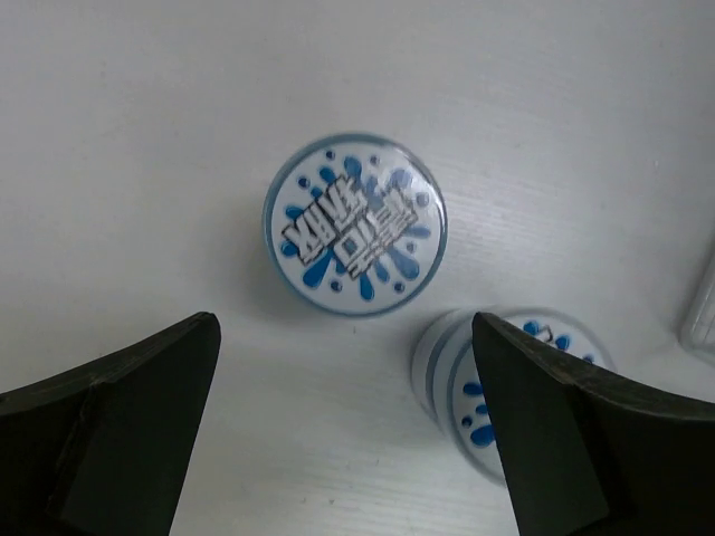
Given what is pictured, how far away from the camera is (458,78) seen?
0.228 m

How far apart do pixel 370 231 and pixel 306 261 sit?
0.024 metres

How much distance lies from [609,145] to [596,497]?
21.7 centimetres

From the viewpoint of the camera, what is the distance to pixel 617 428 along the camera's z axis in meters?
0.065

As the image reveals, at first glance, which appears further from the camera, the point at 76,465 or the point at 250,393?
the point at 250,393

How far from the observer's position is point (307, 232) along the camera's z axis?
0.485 ft

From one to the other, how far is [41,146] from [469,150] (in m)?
0.210

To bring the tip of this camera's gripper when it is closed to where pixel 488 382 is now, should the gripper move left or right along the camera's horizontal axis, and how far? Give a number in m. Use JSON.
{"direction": "right", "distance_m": 0.044}

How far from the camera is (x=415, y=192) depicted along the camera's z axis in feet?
0.499

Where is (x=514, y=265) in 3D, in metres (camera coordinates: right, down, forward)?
(0.080, -0.005, 0.227)

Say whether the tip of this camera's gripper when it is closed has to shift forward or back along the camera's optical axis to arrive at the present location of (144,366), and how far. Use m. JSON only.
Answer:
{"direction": "back", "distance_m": 0.052}

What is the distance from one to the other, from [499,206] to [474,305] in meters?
0.054

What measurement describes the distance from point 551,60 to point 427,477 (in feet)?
0.749

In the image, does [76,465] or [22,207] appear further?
[22,207]

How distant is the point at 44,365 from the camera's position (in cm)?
20.3

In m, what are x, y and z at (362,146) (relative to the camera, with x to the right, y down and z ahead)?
(0.001, -0.044, 0.151)

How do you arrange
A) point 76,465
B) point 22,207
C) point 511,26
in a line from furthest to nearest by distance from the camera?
point 511,26, point 22,207, point 76,465

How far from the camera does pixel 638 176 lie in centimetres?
23.5

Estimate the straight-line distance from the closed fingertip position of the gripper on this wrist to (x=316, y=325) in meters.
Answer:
0.069

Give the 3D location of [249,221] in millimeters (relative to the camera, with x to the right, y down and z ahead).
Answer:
(-54, -26, 215)

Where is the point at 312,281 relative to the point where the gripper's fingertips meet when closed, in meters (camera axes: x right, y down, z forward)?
(-0.010, -0.014, -0.002)

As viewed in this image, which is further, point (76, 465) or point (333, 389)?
point (333, 389)

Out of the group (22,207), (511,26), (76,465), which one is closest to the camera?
(76,465)

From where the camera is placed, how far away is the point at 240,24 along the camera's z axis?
21.8 centimetres

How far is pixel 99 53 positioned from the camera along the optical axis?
211mm

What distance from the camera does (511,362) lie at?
0.110m

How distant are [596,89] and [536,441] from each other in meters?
0.215
